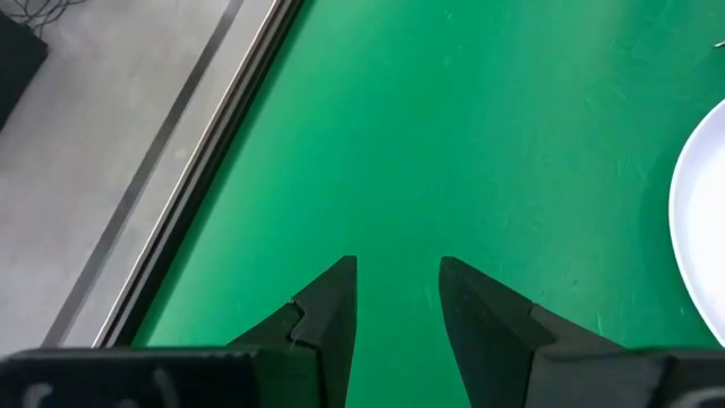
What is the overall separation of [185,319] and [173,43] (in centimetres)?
208.7

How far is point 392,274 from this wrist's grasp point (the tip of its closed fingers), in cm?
19.2

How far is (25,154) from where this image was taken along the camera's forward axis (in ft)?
6.288

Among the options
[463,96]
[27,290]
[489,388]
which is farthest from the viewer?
[27,290]

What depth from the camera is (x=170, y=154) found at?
65.74 inches

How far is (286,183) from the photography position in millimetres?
348

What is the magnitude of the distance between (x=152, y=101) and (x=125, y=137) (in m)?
0.224

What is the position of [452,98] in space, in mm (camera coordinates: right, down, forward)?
(78, -99, 331)

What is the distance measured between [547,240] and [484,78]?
0.503ft

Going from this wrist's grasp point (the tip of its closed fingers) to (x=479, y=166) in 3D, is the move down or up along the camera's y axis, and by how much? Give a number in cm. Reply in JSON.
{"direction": "up", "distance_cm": 5.4}

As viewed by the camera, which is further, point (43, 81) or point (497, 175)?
point (43, 81)

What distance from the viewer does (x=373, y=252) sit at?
1.008ft

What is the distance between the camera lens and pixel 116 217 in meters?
1.615

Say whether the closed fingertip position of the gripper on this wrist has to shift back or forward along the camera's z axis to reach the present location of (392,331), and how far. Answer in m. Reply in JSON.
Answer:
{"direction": "forward", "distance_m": 0.174}

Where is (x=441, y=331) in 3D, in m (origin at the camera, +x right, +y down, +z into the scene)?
(0.057, 0.093, 0.275)

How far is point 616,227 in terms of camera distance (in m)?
0.266

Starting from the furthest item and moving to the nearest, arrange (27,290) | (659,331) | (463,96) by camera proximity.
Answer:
(27,290) → (463,96) → (659,331)

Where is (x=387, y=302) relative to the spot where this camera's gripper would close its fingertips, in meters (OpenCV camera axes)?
(0.008, 0.056, 0.182)

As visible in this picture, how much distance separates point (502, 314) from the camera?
69 millimetres

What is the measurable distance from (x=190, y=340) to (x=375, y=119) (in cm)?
26.0

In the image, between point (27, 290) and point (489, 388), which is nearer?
point (489, 388)

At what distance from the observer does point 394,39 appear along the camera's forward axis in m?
0.368

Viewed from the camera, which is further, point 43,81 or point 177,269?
point 43,81

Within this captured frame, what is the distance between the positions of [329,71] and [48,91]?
2509 mm

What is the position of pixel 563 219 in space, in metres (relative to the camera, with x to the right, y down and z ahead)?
(0.150, 0.009, 0.277)

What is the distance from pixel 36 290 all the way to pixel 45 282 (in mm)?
49

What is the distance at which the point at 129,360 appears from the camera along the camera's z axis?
0.035 m
